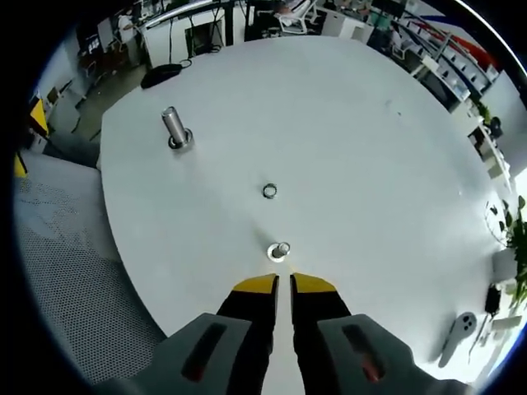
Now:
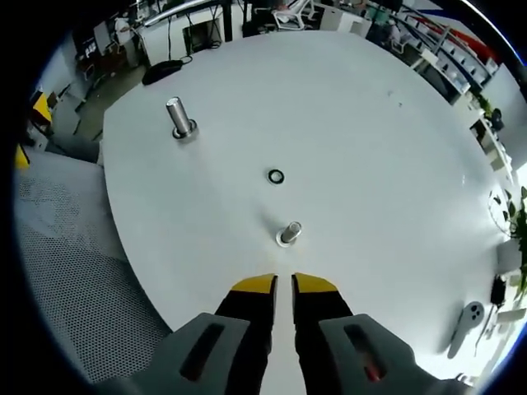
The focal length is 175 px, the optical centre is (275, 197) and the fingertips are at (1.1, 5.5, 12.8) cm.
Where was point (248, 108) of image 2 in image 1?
[245, 118]
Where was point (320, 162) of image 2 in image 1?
[315, 175]
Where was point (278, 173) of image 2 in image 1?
[272, 188]
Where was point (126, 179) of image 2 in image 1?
[122, 186]
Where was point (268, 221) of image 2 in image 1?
[259, 236]
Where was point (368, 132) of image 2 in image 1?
[365, 144]
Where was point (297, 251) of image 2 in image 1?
[288, 264]
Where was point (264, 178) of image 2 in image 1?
[258, 192]
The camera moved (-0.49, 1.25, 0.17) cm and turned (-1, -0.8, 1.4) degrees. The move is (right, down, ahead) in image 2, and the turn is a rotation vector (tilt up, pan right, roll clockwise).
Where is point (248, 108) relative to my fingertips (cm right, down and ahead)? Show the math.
Match in image 1: (245, 118)
Lens distortion: small
Corrected for the turn = (245, 118) rotated by (1, 0.8, -1.4) degrees = (245, 115)
Disparity in y = 115 - 108 = 7 px, too small to triangulate
Depth by eye ~ 23.8 cm
Right of the camera ~ -4.1 cm
Down from the camera ~ -13.6 cm
From the fingertips = (right, down, depth) - fingertips = (-4.1, -13.6, 23.8) - (1.1, 5.5, 12.8) = (-5.2, -19.1, 11.0) cm
Between the fingers? no
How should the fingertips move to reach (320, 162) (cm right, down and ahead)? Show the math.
Match in image 1: (315, 175)
Lens distortion: small
Corrected for the turn = (315, 175) rotated by (1, 0.8, -1.4) degrees = (317, 171)
Disparity in y = 171 - 162 = 9 px, too small to triangulate
Depth by eye ~ 21.1 cm
Right of the camera ~ 5.7 cm
Down from the camera ~ -4.4 cm
From the fingertips = (right, down, depth) - fingertips = (5.7, -4.4, 21.1) - (1.1, 5.5, 12.8) = (4.6, -9.9, 8.3) cm
Between the fingers? no
